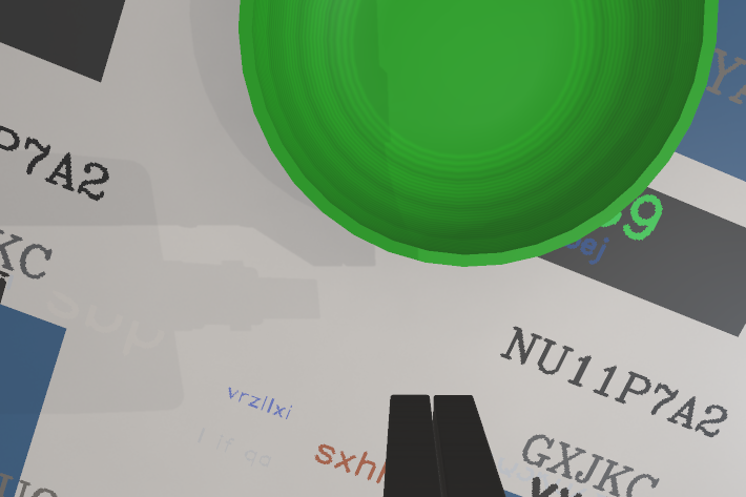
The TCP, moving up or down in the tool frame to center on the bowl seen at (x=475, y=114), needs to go 5.3 cm up.
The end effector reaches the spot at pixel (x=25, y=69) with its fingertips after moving 10.6 cm to the left, 6.4 cm up and 6.5 cm forward.
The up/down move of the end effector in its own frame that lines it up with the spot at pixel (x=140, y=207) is 2.7 cm up.
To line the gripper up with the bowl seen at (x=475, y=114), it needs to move 1.4 cm to the right.
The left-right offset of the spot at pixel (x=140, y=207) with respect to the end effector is 7.8 cm to the left.
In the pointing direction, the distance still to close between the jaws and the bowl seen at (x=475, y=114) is 6.1 cm.
